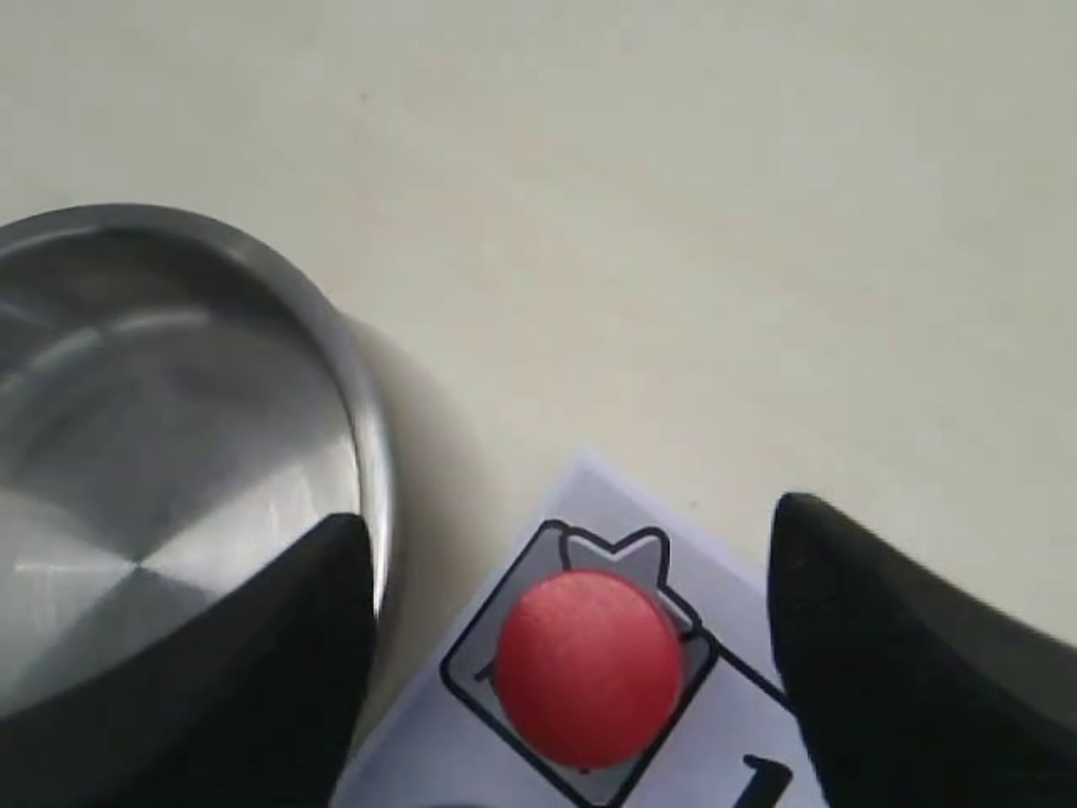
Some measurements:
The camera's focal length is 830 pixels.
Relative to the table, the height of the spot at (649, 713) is 5.6 centimetres.
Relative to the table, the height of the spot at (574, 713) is 5.6 centimetres.
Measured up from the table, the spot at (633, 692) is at 5.6 centimetres.
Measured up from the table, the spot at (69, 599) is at 0.0 centimetres.
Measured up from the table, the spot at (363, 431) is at 4.4 centimetres.
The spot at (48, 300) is 2.3 centimetres above the table.
